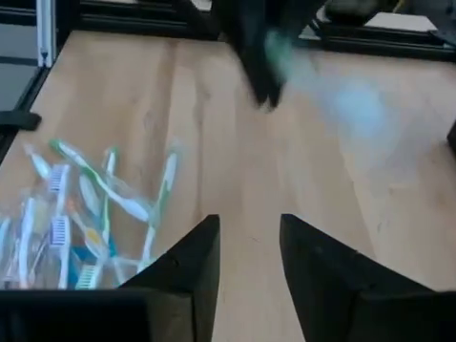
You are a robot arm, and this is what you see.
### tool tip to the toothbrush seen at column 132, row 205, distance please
Approximately 0.249 m

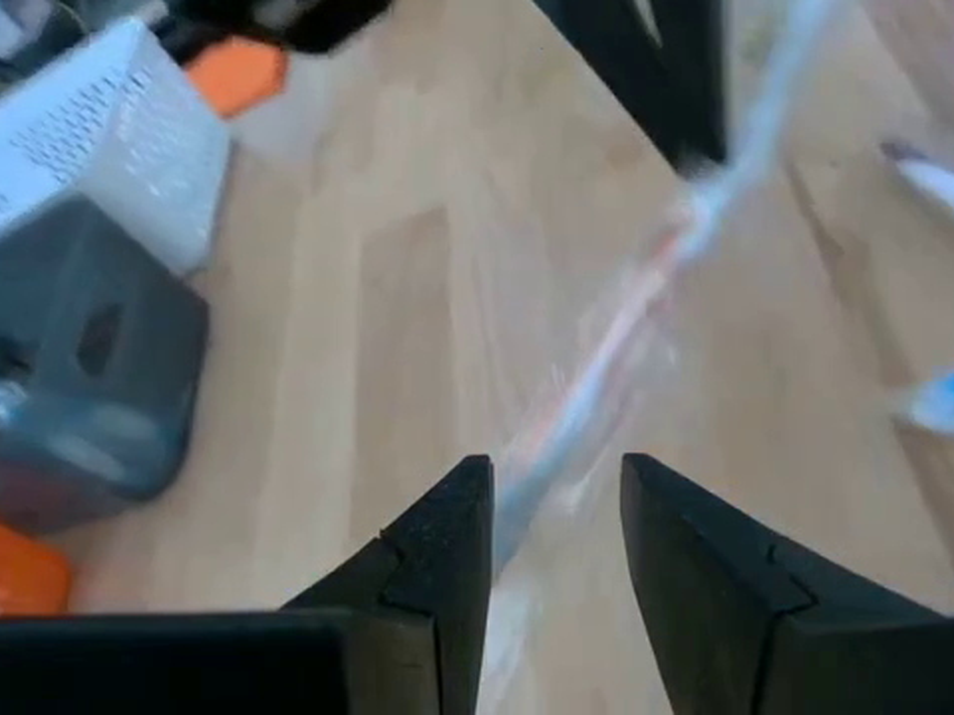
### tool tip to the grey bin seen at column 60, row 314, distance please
Approximately 0.248 m

